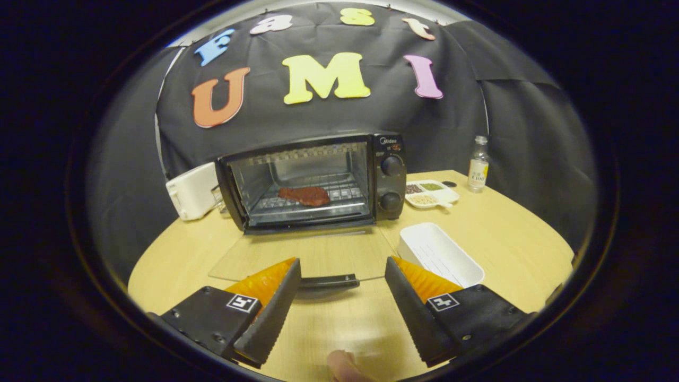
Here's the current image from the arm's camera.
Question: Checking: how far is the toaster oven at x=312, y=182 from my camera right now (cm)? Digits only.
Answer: 48.9

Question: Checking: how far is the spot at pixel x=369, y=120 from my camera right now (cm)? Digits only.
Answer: 62.8

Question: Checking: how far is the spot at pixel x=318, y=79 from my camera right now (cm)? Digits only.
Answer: 54.0

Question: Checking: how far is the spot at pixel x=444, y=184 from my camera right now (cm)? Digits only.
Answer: 50.5

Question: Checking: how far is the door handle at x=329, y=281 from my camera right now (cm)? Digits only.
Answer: 16.1

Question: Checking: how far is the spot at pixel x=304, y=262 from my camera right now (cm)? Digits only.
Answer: 25.9

